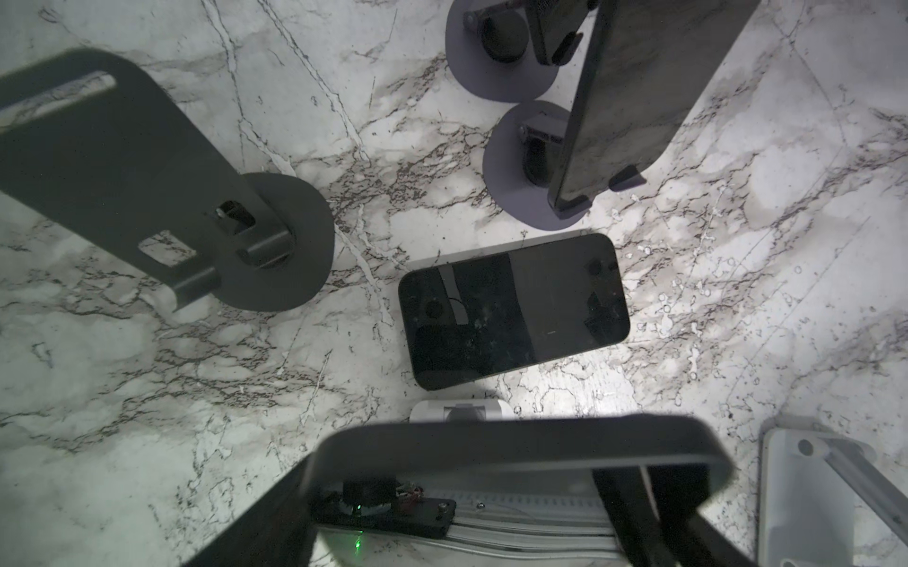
1. Tell the distance of the fingers tips to the black stand @ [109, 162]. Tell me briefly.
The black stand @ [109, 162] lies roughly 15.1cm from the fingertips.
2. How far should you strafe to line up with the phone @ [512, 310]? Tell me briefly.
Measured left/right from the fingertips, the phone @ [512, 310] sits 3.2cm to the right.
3. Find the depth of the phone @ [512, 310]. Tell me briefly.
The camera sees the phone @ [512, 310] at a depth of 20.7cm.
